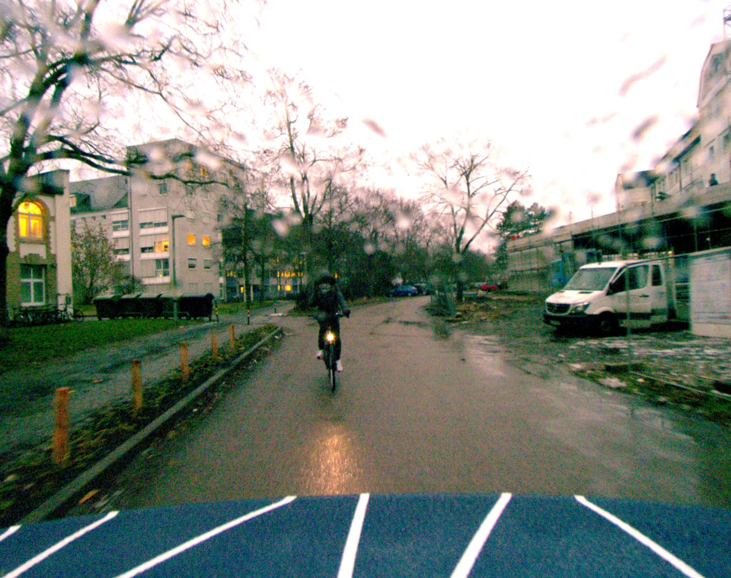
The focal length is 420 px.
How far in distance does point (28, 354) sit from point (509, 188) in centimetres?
2143

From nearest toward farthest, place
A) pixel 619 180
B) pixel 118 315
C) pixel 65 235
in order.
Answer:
pixel 118 315
pixel 65 235
pixel 619 180

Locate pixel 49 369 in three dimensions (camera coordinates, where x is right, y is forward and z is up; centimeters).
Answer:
(-646, 860, -164)

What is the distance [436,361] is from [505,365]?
1469 mm

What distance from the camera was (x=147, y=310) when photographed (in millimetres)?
21954

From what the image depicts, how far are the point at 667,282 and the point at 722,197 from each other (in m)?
19.8

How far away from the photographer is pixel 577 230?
32.0 metres

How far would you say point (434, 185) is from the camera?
27237 millimetres

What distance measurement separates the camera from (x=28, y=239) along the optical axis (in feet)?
74.1

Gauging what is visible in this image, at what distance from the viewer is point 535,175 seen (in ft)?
77.8

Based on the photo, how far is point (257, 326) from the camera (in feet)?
59.0

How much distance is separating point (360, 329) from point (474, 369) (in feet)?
27.1

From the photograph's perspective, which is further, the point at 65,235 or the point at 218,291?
the point at 218,291

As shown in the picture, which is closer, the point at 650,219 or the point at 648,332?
the point at 648,332

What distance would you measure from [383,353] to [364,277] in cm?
3721

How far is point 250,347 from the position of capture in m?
10.9

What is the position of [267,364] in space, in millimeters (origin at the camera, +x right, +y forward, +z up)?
(-2187, 9418, -1684)

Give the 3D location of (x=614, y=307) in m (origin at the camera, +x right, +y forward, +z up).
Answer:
(7.30, 12.29, -0.53)

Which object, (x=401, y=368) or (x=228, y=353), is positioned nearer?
(x=401, y=368)

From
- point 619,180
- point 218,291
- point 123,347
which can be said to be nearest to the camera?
point 123,347

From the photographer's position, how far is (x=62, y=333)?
15285 millimetres

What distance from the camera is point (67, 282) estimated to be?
79.2 feet

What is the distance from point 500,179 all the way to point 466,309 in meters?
7.15
